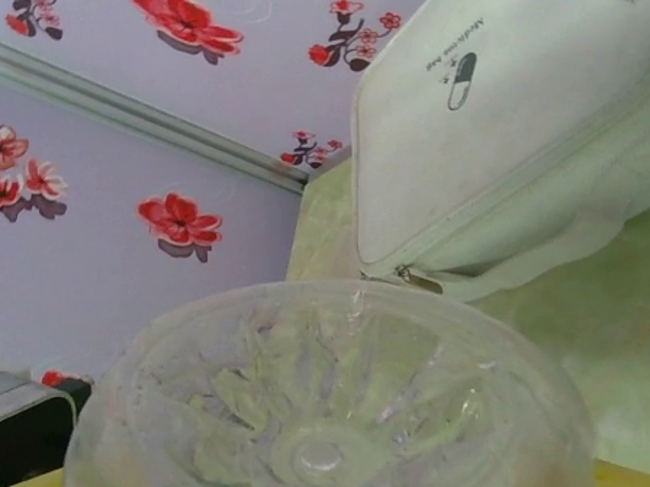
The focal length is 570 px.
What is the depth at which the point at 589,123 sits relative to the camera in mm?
267

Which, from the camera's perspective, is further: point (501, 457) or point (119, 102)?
point (119, 102)

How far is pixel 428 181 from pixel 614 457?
0.622ft

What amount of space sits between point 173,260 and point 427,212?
48.9 cm

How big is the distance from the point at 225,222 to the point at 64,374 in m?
0.289

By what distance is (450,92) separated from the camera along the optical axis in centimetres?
38.0

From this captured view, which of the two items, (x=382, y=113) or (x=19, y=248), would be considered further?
(x=19, y=248)

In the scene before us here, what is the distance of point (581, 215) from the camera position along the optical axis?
0.973 feet

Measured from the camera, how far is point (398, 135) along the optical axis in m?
0.420

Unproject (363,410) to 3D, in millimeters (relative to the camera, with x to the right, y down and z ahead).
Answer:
(6, 26, 88)

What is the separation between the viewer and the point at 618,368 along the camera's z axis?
1.022 ft

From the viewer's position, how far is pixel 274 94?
0.682 m

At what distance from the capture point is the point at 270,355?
3.63 inches

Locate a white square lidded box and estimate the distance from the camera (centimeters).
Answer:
(536,97), 30.3 centimeters

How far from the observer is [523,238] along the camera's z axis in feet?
1.123

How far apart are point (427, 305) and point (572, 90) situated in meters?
0.226

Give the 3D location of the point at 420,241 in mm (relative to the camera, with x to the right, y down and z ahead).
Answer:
(59, -1, 355)

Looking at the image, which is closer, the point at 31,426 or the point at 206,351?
the point at 206,351
